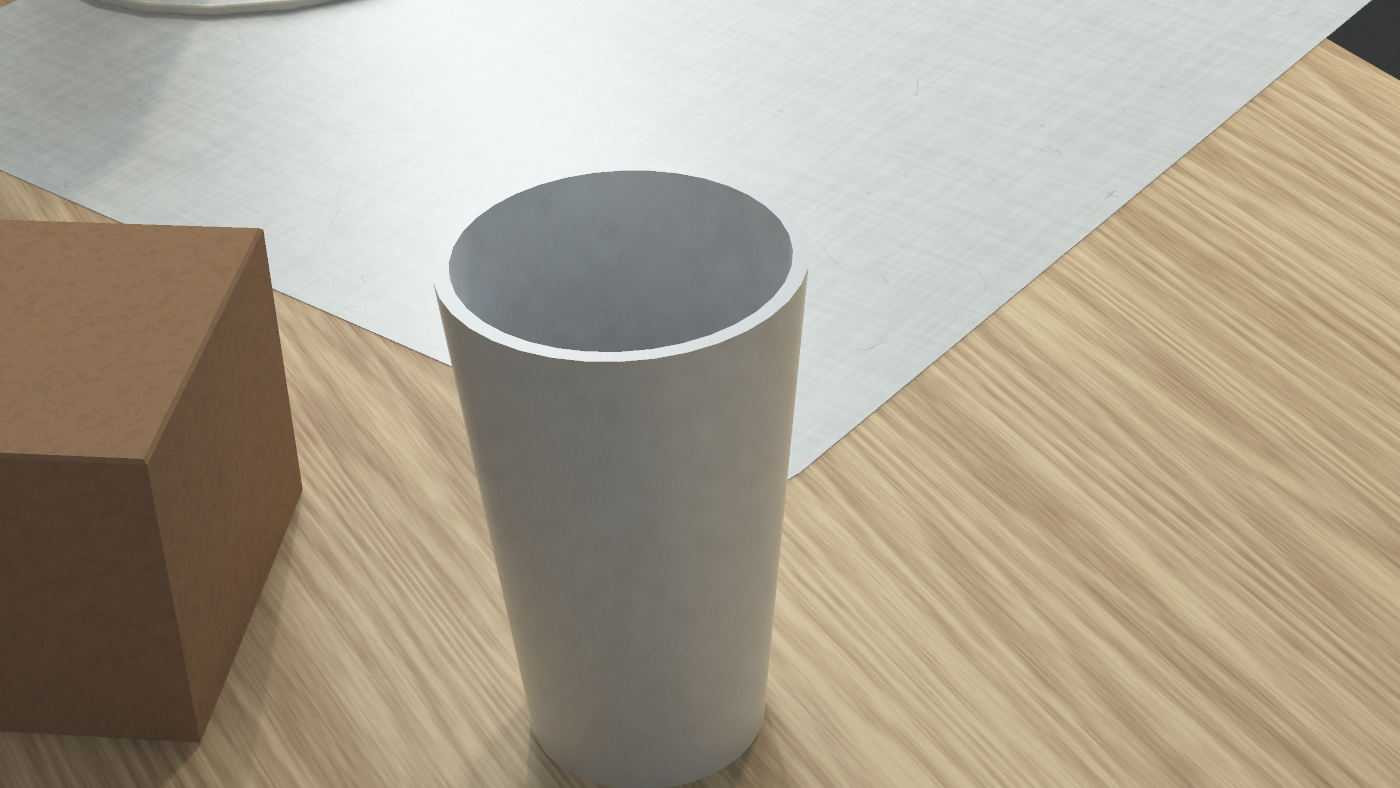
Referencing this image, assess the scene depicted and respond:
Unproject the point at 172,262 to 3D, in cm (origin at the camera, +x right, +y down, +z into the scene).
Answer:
(-11.1, -2.8, 54.2)

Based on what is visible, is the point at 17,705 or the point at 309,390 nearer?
the point at 17,705

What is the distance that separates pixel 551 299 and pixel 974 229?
20.6 centimetres

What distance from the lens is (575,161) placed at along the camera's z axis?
716 mm

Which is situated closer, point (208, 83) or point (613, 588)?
point (613, 588)

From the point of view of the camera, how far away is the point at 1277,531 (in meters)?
0.57

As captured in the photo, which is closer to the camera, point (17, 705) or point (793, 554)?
point (17, 705)

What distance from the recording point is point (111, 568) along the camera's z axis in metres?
0.50

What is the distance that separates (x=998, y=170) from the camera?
0.70 meters

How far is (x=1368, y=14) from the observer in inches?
49.96

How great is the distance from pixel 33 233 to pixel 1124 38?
34.9 centimetres

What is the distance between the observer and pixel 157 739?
0.52 metres

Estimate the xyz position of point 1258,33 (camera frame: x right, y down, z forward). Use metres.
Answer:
(0.165, -0.107, 0.765)

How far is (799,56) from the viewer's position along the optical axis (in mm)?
763

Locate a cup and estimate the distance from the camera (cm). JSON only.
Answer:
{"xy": [631, 450], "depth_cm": 45.2}

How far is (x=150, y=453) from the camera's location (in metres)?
0.49

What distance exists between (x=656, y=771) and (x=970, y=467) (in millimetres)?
126

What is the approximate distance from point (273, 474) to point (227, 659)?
0.05 m
